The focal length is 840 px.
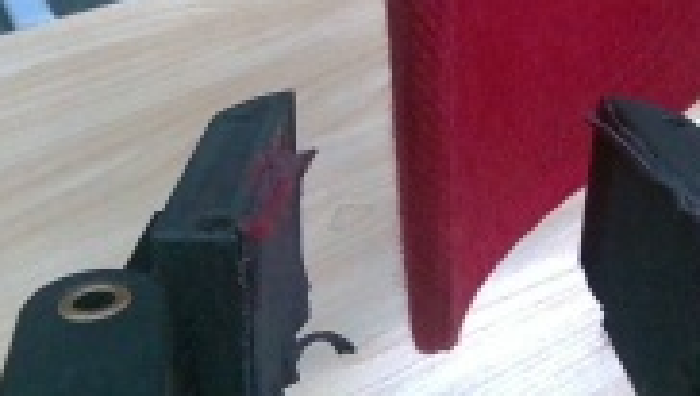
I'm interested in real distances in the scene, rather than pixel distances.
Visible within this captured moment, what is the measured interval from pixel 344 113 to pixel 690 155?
1.013 feet

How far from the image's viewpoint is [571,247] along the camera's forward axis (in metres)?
0.339

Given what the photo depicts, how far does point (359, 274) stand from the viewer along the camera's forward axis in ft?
1.067

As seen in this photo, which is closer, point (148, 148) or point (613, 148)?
point (613, 148)

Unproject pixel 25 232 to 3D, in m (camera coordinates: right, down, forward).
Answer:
(-0.128, 0.013, 0.333)

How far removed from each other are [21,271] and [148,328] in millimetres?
275

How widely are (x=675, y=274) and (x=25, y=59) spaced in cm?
38.5

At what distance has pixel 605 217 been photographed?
95 millimetres

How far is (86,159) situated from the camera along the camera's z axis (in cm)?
36.2

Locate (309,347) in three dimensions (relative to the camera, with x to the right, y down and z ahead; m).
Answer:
(-0.014, 0.053, 0.302)

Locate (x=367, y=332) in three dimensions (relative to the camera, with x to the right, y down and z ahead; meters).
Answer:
(0.007, 0.048, 0.308)

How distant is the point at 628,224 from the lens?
8.9 centimetres

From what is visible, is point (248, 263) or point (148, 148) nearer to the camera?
point (248, 263)

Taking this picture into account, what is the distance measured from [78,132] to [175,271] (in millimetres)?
319

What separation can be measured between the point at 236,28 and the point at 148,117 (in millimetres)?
78

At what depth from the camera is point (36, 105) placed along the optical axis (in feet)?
1.258

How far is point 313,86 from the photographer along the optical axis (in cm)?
40.2

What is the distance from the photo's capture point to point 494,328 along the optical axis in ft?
1.020

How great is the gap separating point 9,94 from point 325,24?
15.9 centimetres

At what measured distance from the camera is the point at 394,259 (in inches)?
13.07
